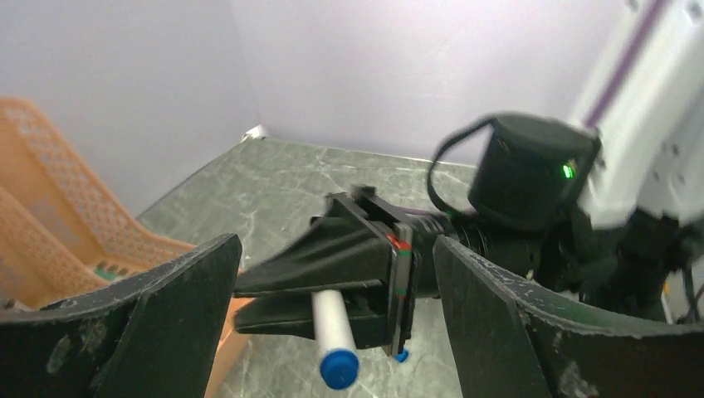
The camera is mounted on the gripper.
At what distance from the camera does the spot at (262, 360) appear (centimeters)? approximately 41.4 centimeters
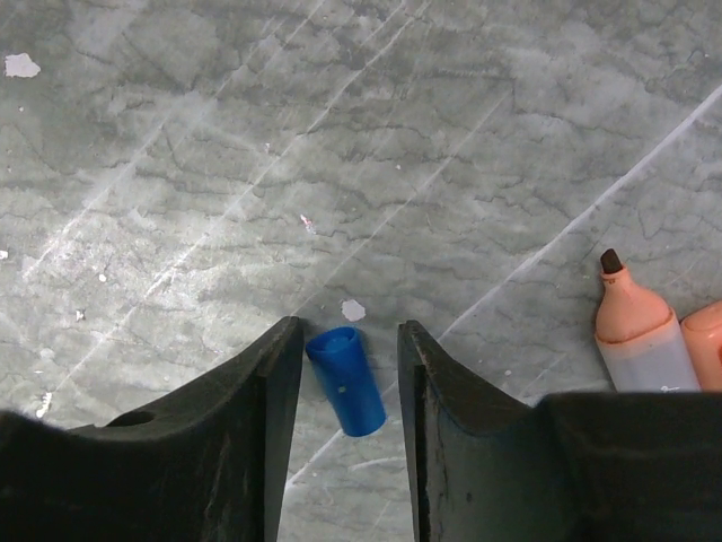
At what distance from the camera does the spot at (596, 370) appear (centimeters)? approximately 16.0 centimeters
